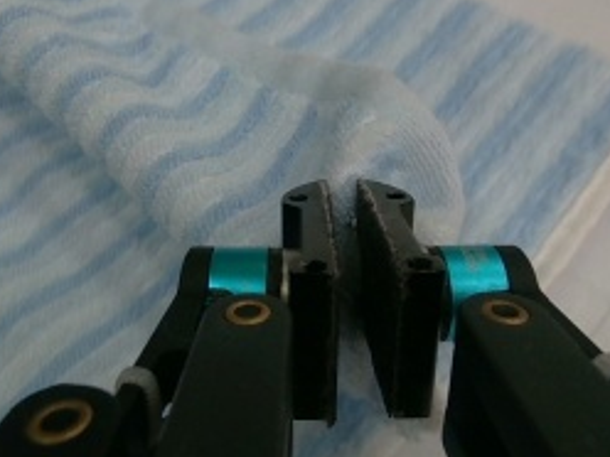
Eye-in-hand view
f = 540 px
How far does the spot at pixel (409,214) lie from the point of view of this shot?
[A] 97 mm
[B] 176 mm
A
Does the spot at pixel (584,114) sit beyond the 300 mm mark from the camera?
[A] No
[B] Yes
A
Say whether the spot at pixel (478,156) is located less than 83 mm from the camera that shot this.
[A] No
[B] Yes
A
What's the depth of the spot at pixel (362,15) in this frame?
[A] 374 mm
[B] 191 mm
B
Could you work out the distance between the spot at pixel (409,214) and the spot at pixel (362,15)?
[A] 66 mm
[B] 120 mm
B
